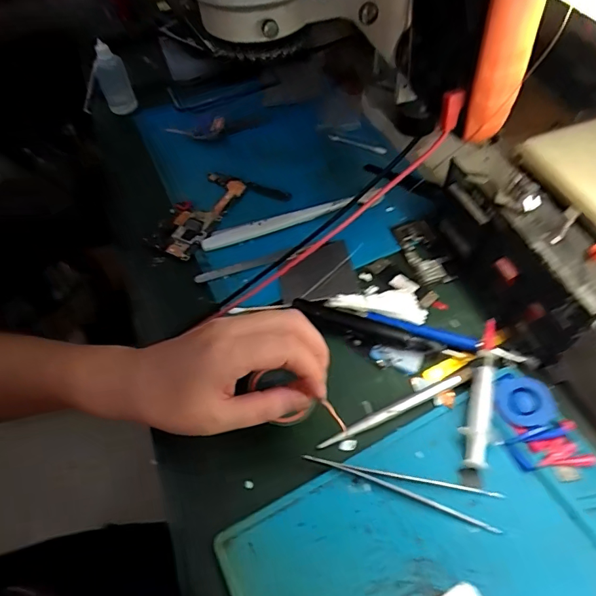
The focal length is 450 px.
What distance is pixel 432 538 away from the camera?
0.284 metres

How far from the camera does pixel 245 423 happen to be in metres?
0.290

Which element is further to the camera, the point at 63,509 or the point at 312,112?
the point at 63,509

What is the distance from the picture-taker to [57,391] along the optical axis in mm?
305

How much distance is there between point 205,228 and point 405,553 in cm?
32.5

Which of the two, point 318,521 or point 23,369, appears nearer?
point 318,521

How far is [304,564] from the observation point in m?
0.279

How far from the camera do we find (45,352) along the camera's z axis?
0.335 metres

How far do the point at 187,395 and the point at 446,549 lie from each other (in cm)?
18.6

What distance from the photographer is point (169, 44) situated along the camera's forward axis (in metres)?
0.658

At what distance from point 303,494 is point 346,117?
0.421m

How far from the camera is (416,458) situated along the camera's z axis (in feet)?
1.022

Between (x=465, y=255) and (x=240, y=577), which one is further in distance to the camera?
(x=465, y=255)

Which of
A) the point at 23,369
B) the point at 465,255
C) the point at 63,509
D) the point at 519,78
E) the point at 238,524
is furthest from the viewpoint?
the point at 63,509

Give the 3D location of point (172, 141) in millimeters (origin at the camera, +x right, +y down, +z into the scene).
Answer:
(-153, -191, 553)

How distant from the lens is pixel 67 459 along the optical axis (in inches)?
43.89

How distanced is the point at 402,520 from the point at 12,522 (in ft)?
3.774

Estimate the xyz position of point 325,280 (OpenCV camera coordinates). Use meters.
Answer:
(0.024, -0.015, 0.393)

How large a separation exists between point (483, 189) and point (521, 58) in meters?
0.109

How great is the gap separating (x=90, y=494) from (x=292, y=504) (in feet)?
3.397

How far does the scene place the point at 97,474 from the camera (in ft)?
3.704

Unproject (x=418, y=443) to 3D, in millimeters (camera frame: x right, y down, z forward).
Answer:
(84, 102, 318)

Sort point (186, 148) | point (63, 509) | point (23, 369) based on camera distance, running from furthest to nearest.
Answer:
point (63, 509) > point (186, 148) > point (23, 369)
